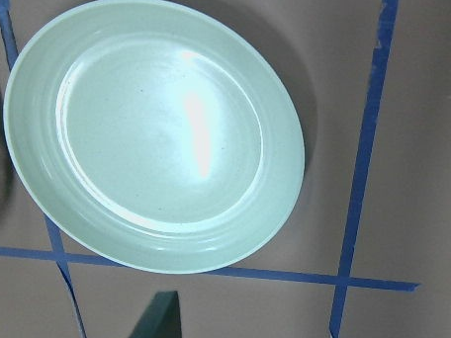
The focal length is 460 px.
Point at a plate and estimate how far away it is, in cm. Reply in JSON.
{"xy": [154, 139], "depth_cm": 31.7}
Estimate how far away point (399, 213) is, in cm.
34.2
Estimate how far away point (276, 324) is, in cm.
40.9
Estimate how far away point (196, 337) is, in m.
0.423
